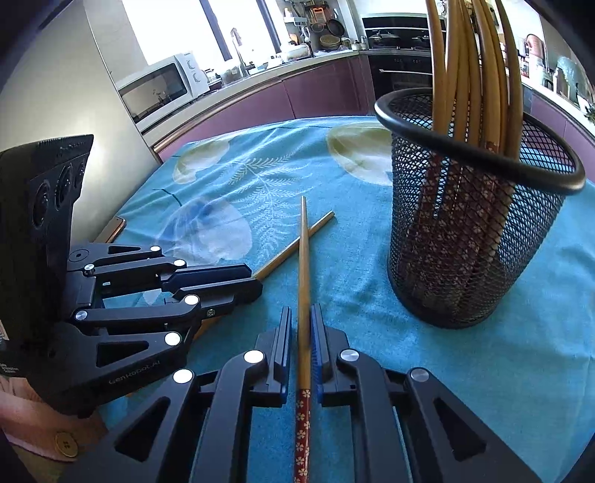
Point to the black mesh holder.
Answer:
[475,237]

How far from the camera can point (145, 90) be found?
0.529 meters

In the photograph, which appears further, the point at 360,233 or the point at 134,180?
the point at 134,180

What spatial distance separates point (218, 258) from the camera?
182 millimetres

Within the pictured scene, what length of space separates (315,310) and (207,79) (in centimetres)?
112.5

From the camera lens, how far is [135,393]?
11.8 cm

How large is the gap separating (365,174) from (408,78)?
223.9 centimetres

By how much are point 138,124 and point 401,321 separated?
3.089ft

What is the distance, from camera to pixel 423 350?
9.9cm

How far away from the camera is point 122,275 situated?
0.108m

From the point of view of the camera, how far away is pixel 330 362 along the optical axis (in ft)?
0.254

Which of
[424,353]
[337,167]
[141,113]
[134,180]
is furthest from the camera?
[141,113]

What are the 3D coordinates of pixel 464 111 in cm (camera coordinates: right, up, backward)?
(7.8, 6.9, -7.0)

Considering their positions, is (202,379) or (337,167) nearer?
(202,379)

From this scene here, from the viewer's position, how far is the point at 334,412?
3.66 inches

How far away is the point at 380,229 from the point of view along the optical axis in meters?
0.155

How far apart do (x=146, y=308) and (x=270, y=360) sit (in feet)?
0.215

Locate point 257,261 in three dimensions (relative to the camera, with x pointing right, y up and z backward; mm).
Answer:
(-31, -3, -168)
